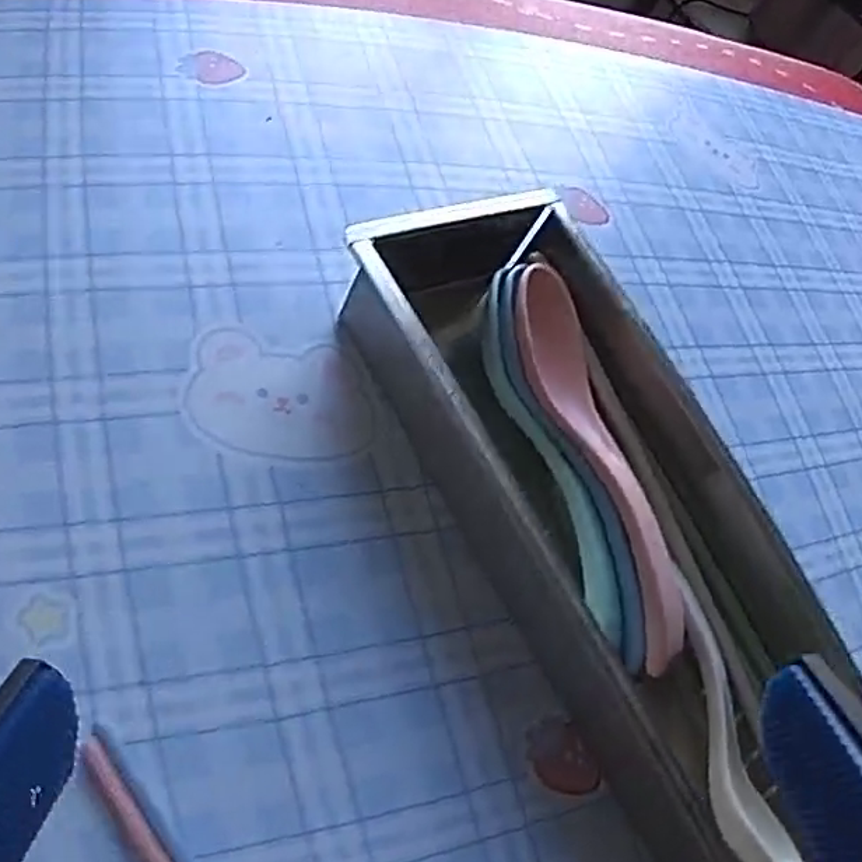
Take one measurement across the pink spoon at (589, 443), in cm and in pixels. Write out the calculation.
Physical size: about 14.3 cm
Opposite edges: (522, 269), (673, 659)
Apparent size = sqrt((673 - 522)^2 + (659 - 269)^2) = 418 px
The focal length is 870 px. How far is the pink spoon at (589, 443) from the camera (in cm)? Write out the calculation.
Depth = focal length * physical size / apparent size = 870 * 14.3 / 418 = 29.8 cm
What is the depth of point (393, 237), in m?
0.288
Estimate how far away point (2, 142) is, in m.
0.294
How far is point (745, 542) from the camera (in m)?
0.290
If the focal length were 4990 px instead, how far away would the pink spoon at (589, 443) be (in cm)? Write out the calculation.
Depth = focal length * physical size / apparent size = 4990 * 14.3 / 418 = 170.7 cm
